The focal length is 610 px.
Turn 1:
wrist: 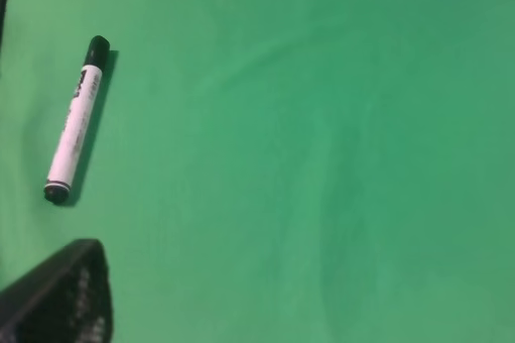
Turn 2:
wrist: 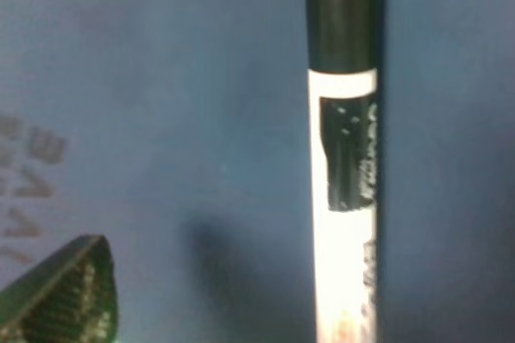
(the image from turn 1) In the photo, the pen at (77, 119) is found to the left of the gripper.
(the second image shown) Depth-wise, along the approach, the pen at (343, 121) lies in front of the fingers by 22 millimetres.
